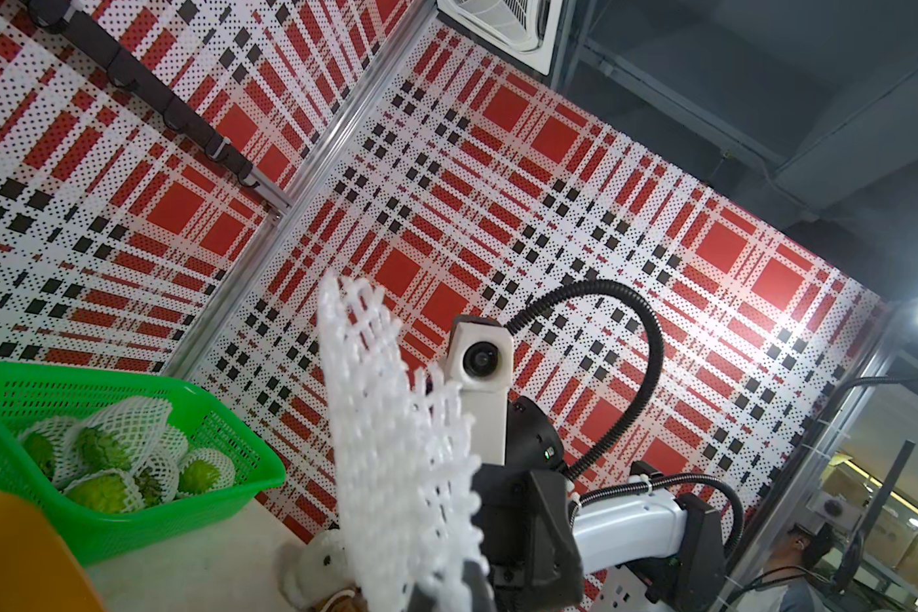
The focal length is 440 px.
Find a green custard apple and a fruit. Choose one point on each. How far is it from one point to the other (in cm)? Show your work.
Green custard apple: pixel (104, 453), depth ~ 50.2 cm
Fruit: pixel (99, 494), depth ~ 47.7 cm
Difference across the image ~ 3.8 cm
Depth difference = 50.2 - 47.7 = 2.5 cm
Distance = sqrt(difference across the image**2 + depth difference**2) = sqrt(3.8**2 + 2.5**2) = 4.5 cm
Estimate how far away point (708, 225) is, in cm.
81.4
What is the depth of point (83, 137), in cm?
51.8
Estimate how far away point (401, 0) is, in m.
0.85
